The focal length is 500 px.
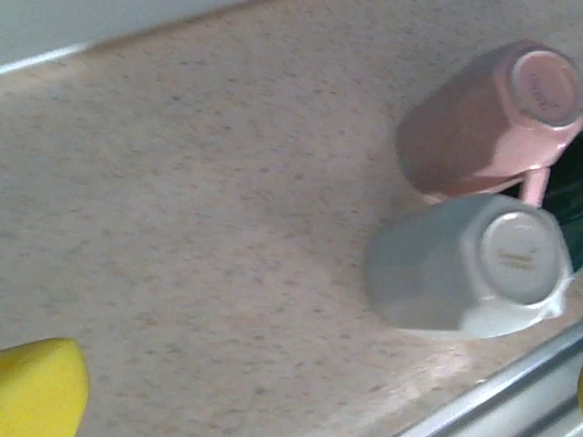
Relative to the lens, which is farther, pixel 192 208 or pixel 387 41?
pixel 387 41

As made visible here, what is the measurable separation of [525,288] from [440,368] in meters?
0.12

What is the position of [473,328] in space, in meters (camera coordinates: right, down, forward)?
(0.089, 0.054, 0.243)

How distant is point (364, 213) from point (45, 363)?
27.1cm

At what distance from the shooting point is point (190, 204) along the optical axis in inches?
12.53

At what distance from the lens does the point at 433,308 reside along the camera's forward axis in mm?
257

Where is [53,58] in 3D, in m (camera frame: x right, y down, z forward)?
(-0.149, -0.101, 0.315)

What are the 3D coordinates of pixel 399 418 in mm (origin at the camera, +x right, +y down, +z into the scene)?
(69, 126, 319)

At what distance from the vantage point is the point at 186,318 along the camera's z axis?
0.31 metres

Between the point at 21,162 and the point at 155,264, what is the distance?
0.10 m

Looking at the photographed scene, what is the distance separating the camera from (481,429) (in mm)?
327

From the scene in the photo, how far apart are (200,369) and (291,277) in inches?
3.02

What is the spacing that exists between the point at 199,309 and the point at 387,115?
18.6 centimetres

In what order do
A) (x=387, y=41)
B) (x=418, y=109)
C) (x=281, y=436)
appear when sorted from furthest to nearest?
(x=387, y=41), (x=418, y=109), (x=281, y=436)

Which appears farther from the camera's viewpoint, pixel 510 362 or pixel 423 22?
pixel 423 22

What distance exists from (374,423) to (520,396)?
106mm

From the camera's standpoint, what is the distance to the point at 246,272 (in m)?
0.32

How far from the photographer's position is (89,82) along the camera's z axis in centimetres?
32.0

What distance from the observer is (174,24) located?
1.107ft

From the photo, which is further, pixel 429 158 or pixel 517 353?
pixel 517 353

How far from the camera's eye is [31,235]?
298 mm

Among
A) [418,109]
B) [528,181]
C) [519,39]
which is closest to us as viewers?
[528,181]

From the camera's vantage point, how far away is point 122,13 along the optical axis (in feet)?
1.08
